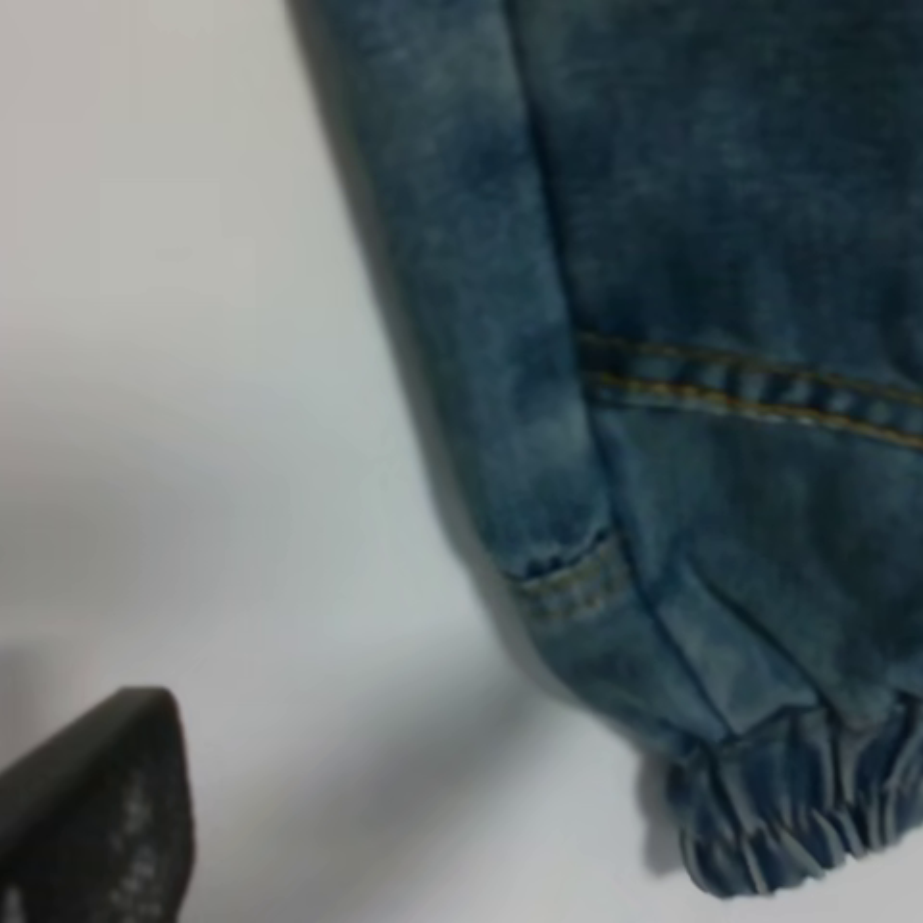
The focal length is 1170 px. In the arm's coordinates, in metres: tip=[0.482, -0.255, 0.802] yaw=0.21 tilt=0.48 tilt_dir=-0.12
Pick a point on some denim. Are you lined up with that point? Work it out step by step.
Denim: at (808, 306)
Spot straight below the gripper: (419, 474)
Offset right in the image ≈ 0.044 m
Offset up in the image ≈ 0.028 m
Image right, in the arm's axes = (cos(yaw), sin(yaw)) = (cos(0.21), sin(0.21)) = (0.978, 0.208)
Image up, in the arm's axes = (-sin(yaw), cos(yaw)) = (-0.208, 0.978)
Move = offset right × image right + offset up × image up = 0.044 × (0.978, 0.208) + 0.028 × (-0.208, 0.978) = (0.037, 0.037) m
Goal = tip + move = (0.482, -0.255) + (0.037, 0.037) = (0.519, -0.218) m
Distance to move = √(0.037² + 0.037²) = 0.052 m
Lined up (within 0.02 m)? 0.052 ≥ 0.02, so no
